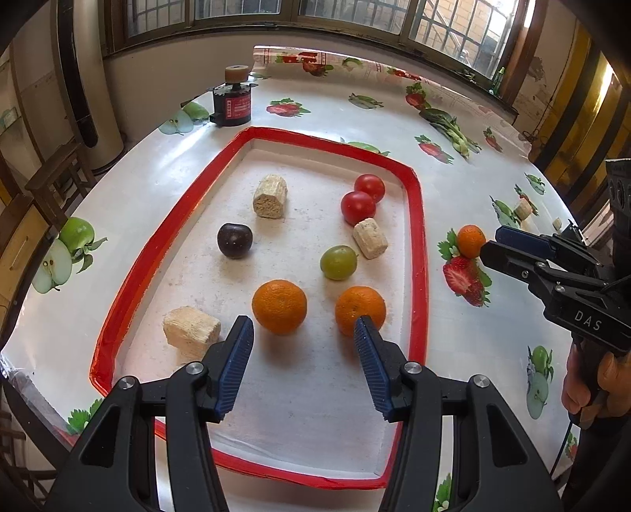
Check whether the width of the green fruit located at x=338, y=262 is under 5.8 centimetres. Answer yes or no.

Yes.

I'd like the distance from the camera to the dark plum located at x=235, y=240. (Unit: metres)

Roughly 0.173 metres.

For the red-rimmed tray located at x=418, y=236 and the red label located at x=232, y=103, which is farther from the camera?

The red label.

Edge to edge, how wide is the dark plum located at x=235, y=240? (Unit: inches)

Roughly 1.1 inches.

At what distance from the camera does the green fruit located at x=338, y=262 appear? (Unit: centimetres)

Roughly 17.3 centimetres.

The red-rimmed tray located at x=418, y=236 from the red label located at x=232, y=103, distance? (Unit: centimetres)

Roughly 29.4 centimetres.

